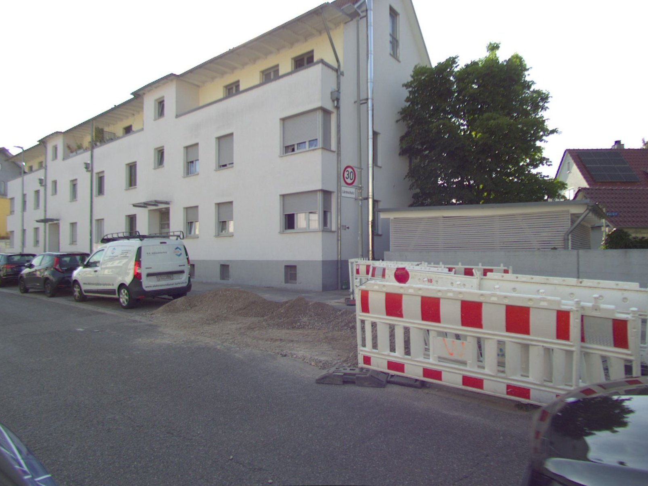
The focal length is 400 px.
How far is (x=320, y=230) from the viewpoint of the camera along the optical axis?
13.4 meters

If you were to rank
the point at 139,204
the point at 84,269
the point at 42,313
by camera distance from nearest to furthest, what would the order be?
the point at 42,313 < the point at 84,269 < the point at 139,204

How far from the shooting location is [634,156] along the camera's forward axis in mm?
29208

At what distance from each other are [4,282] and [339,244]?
14215mm

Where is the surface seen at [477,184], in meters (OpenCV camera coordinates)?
(5.99, -2.22, 15.65)

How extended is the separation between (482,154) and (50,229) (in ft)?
96.6

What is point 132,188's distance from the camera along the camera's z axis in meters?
21.8

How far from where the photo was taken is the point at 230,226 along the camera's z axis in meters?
16.9

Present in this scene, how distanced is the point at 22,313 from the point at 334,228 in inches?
354

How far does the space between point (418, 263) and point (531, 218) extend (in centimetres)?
298

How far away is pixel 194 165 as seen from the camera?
1840cm

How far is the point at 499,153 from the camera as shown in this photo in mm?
15137

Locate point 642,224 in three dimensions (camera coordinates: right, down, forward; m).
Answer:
(14.82, -0.84, 18.59)

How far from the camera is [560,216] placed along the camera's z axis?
10.6 m

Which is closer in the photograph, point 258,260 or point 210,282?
point 258,260

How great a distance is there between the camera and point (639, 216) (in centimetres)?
1910

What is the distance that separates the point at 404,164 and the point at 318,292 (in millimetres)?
8083

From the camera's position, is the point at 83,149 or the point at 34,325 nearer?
the point at 34,325

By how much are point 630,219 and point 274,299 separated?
17.7m

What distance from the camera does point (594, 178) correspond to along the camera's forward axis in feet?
90.2

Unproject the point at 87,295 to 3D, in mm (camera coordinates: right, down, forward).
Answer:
(-6788, 1476, 11726)

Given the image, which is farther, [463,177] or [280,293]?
[463,177]

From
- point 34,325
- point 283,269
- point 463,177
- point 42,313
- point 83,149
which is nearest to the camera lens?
point 34,325
